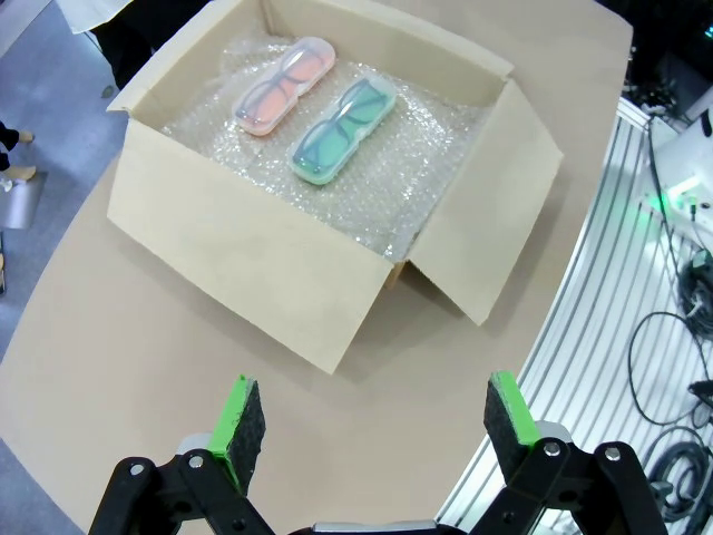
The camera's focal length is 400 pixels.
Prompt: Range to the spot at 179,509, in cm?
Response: 8.8 centimetres

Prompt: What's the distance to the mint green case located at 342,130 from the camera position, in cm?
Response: 45.2 centimetres

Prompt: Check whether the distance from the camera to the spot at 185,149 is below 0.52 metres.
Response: yes

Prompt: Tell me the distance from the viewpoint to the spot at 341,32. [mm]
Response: 461 millimetres

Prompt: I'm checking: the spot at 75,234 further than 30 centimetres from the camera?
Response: yes

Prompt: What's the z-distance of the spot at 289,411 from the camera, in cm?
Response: 41.0 centimetres

